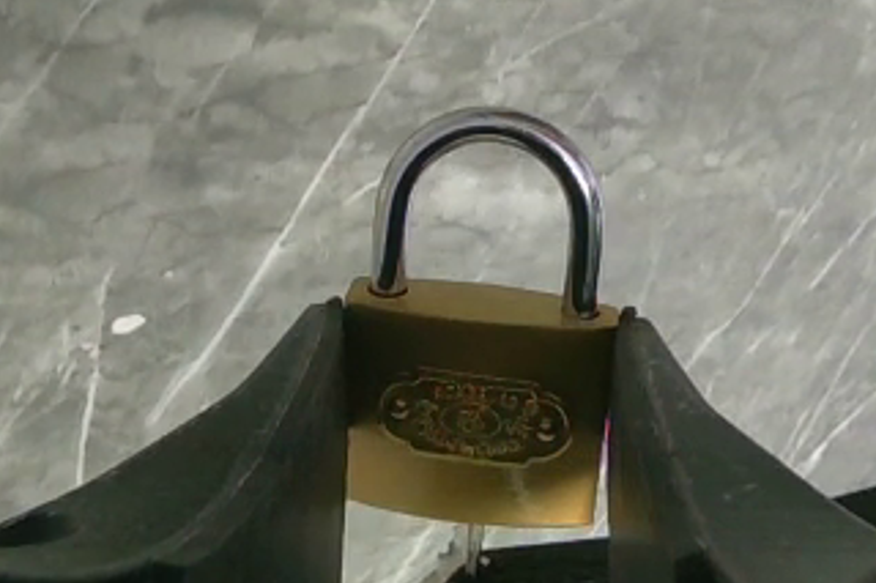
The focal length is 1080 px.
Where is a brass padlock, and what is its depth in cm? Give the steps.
Location: (480, 384)
Edge pixels: (458, 521), (504, 113)
Size in the image = √((504 - 458)² + (521 - 113)²) = 411 px
Actual size ≈ 5.8 cm
Distance = focal length · actual size / size in the image = 1080 · 5.8 / 411 = 15.2 cm
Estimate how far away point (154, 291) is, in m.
0.263
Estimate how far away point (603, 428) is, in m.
0.146
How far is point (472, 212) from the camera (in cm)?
32.6
